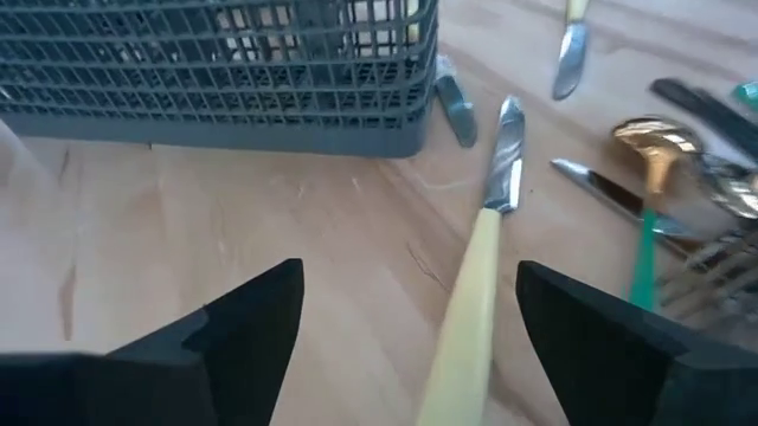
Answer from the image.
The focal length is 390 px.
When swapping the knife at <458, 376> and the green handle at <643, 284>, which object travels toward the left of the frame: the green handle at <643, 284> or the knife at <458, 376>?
the green handle
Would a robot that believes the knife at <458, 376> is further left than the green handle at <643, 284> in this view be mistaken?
no
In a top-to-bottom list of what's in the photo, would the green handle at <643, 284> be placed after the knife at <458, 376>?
no
